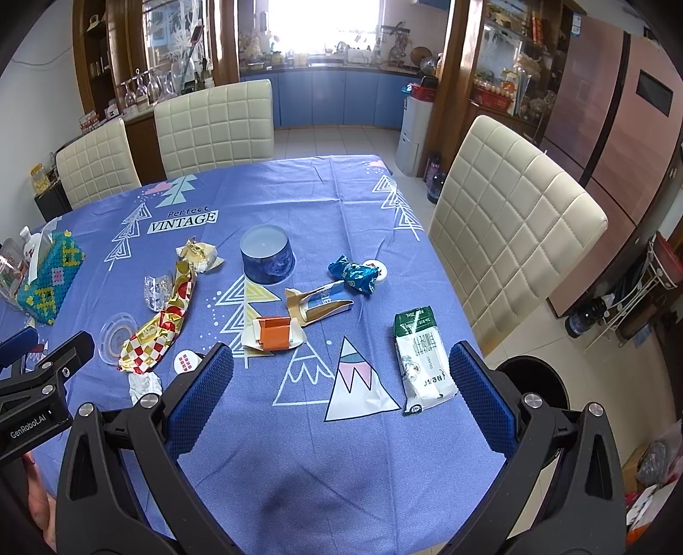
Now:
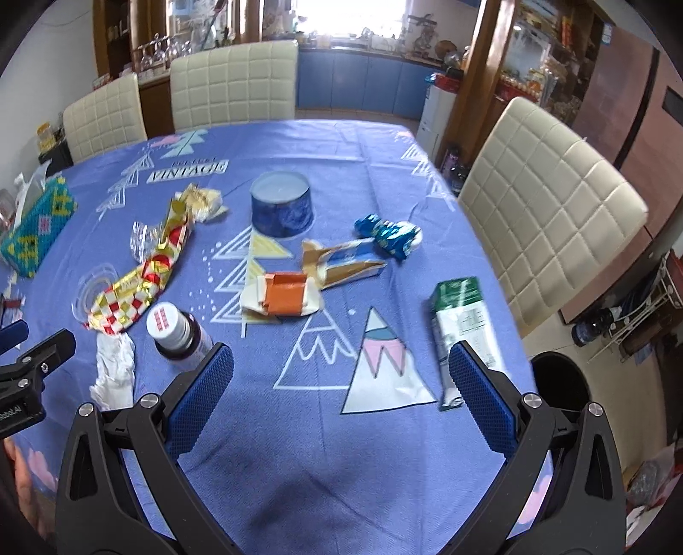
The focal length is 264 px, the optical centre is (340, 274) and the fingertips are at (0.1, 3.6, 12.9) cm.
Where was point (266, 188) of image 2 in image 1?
[252, 243]
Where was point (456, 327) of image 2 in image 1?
[413, 349]
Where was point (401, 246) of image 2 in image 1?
[367, 284]
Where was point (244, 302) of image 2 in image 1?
[245, 341]
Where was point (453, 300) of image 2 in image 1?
[409, 327]
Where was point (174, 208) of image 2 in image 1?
[180, 269]
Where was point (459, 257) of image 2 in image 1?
[422, 284]
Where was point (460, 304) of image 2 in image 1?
[414, 330]
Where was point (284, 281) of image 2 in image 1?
[273, 324]
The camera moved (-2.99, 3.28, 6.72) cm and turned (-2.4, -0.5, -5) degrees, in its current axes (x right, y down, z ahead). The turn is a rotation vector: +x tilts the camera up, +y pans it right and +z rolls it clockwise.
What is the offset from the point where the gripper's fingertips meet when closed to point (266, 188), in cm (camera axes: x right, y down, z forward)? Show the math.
Match in image 1: (252, 243)
Lens distortion: too large to triangulate
Depth by eye ≈ 28.7 cm
Right of the camera ≈ -8.6 cm
Down from the camera ≈ -10.0 cm
Offset = (right, down, depth) − fingertips = (-8.6, -10.0, 28.7) − (0.1, 3.6, 12.9) = (-8.7, -13.6, 15.8) cm
Between the fingers? no
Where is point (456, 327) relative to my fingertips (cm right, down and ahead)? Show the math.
Match in image 1: (413, 349)
Lens distortion: too large to triangulate
Depth by eye ≈ 22.4 cm
Right of the camera ≈ 10.8 cm
Down from the camera ≈ 4.9 cm
Offset = (right, down, depth) − fingertips = (10.8, 4.9, 22.4) − (0.1, 3.6, 12.9) = (10.7, 1.3, 9.5) cm
Between the fingers? no
